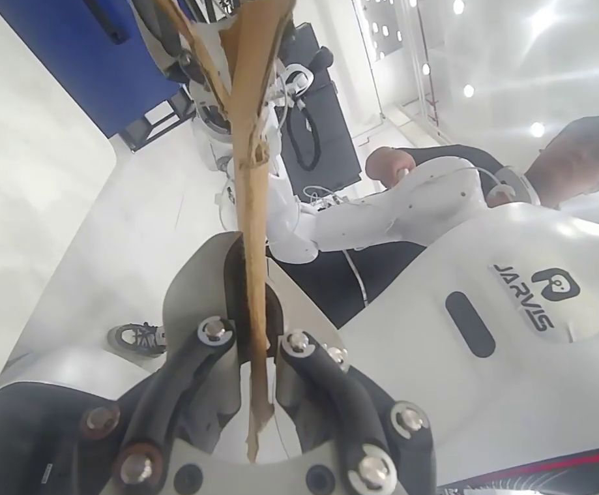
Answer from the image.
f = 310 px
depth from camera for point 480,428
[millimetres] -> 282 millimetres
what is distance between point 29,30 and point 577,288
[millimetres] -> 934 millimetres
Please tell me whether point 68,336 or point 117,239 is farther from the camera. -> Point 117,239
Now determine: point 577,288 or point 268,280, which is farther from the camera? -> Point 577,288
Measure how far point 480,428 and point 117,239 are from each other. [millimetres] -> 1576 millimetres
